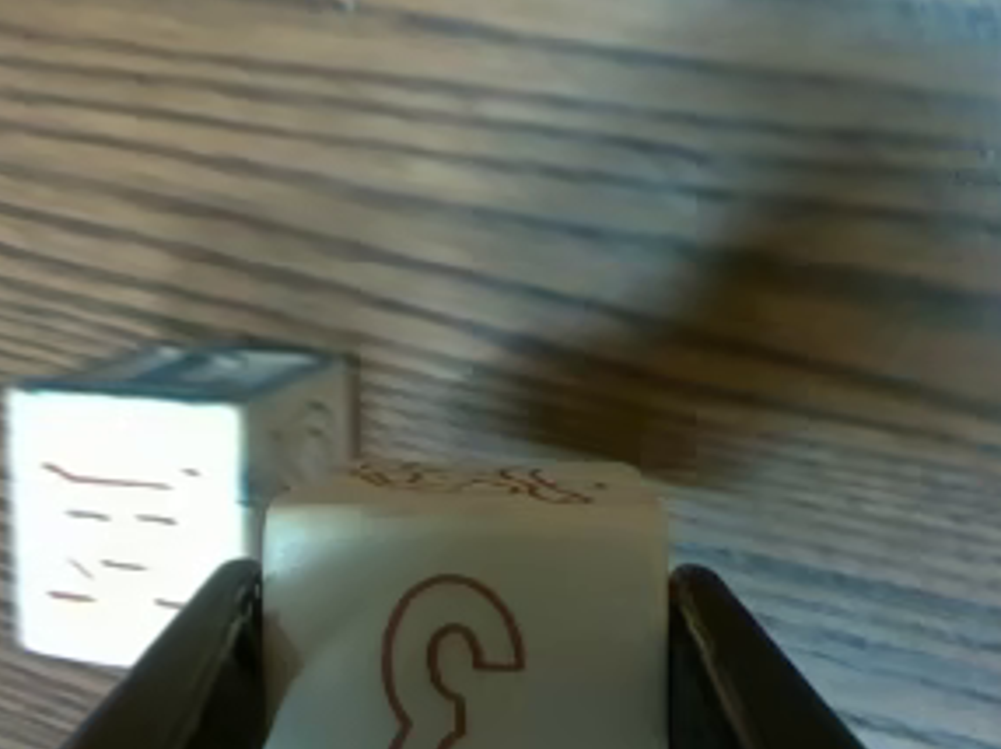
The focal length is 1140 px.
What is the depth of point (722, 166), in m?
0.130
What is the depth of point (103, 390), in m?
0.124
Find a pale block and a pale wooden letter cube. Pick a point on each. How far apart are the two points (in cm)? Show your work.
Pale block: pixel (159, 446), depth ≈ 12.0 cm
Pale wooden letter cube: pixel (460, 582), depth ≈ 8.3 cm
Offset in the image plane ≈ 3.2 cm
Depth offset = 12.0 - 8.3 = 3.7 cm
Total distance = sqrt(offset in the image plane^2 + depth offset^2) = sqrt(3.2^2 + 3.7^2) = 4.9 cm
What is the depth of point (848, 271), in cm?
12.7
